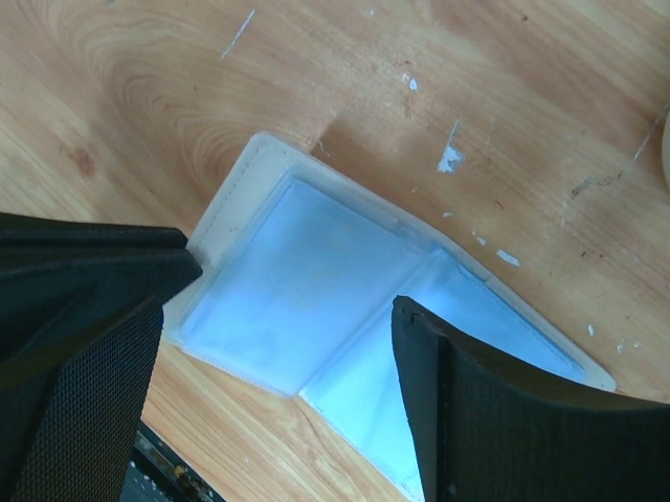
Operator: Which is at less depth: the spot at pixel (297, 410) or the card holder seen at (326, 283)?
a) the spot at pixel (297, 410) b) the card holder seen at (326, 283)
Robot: b)
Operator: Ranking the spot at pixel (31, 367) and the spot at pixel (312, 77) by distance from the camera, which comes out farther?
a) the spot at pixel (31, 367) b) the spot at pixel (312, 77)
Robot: b)
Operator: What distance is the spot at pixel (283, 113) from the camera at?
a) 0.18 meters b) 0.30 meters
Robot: a)
